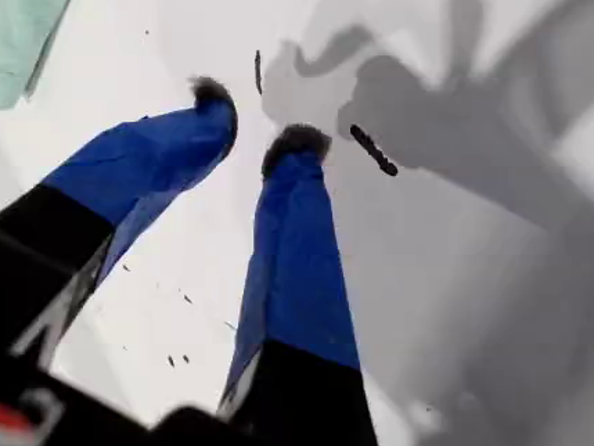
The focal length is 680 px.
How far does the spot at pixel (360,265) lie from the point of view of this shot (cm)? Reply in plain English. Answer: Relative to the camera, the spot at pixel (360,265) sits at a depth of 17.1 cm.
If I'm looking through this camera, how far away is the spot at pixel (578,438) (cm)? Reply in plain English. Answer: The z-distance from the camera to the spot at pixel (578,438) is 14.2 cm.
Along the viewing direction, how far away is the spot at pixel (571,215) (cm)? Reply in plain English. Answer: The spot at pixel (571,215) has a depth from the camera of 13.0 cm.
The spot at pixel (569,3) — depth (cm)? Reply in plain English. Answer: The distance from the camera to the spot at pixel (569,3) is 11.9 cm.
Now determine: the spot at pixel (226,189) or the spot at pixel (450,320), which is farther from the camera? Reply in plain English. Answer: Ranking the spot at pixel (226,189) and the spot at pixel (450,320) by depth, the farther comes out as the spot at pixel (226,189).
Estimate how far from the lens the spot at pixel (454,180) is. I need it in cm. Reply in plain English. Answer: Along the camera's viewing axis, the spot at pixel (454,180) is 14.5 cm out.
